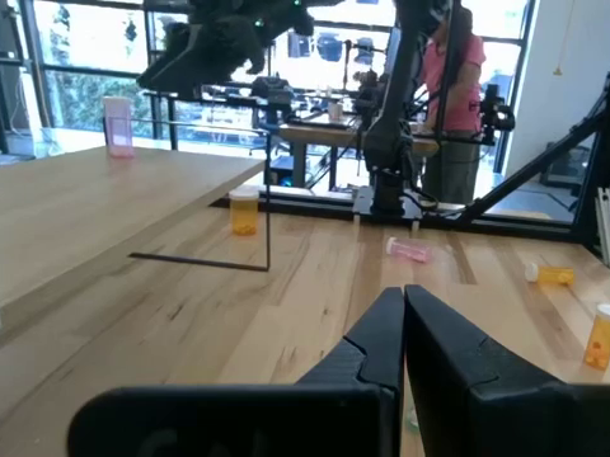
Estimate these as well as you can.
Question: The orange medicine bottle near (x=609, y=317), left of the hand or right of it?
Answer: right

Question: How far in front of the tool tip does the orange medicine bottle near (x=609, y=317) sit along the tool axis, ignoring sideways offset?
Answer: roughly 0.237 m

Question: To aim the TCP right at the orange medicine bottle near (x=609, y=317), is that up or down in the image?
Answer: down

